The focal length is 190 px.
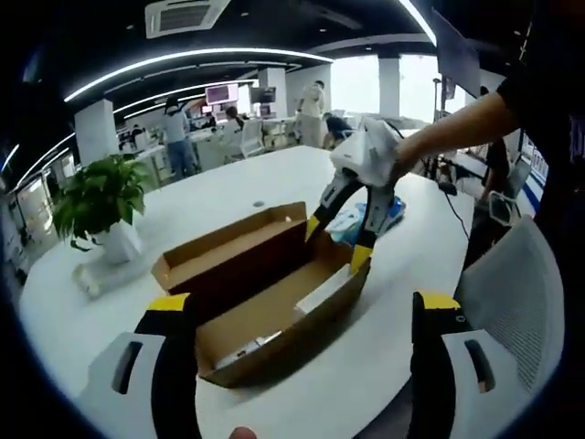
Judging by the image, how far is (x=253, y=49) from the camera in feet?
10.99

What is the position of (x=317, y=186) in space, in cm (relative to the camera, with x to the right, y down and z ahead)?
(6.3, -9.9, 73.2)

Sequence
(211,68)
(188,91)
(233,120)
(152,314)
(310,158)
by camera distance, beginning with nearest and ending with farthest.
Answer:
(152,314) < (310,158) < (233,120) < (211,68) < (188,91)

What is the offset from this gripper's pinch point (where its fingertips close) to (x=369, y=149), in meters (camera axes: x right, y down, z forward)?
(0.080, -0.121, 0.078)

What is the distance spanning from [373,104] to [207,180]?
5248 millimetres

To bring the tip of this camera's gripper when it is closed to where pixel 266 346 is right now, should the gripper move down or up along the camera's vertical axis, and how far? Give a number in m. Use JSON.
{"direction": "down", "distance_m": 0.103}

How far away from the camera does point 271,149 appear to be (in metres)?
3.93

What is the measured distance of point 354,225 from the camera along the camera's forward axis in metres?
0.40

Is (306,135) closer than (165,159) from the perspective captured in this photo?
No

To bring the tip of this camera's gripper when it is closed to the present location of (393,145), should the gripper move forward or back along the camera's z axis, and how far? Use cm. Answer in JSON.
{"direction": "forward", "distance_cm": 7.6}

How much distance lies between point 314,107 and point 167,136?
256.1cm

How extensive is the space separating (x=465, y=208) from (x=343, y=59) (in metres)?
6.10

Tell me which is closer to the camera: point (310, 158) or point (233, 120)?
point (310, 158)

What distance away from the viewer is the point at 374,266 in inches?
14.89

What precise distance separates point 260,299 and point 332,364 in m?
0.17

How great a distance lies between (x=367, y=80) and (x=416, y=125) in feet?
6.26

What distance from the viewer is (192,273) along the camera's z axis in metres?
0.27

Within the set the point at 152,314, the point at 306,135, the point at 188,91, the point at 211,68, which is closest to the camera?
the point at 152,314

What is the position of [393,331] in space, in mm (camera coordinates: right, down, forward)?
(152, 196, 248)

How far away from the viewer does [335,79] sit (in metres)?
4.92

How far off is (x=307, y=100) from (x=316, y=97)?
187 millimetres

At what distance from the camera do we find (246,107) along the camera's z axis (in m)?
4.59

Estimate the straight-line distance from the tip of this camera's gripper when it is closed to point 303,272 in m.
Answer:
0.26

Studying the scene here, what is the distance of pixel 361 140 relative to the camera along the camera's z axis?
207mm

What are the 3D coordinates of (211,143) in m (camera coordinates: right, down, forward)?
(-1.458, -1.123, 2.785)

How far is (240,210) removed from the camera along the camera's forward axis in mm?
600
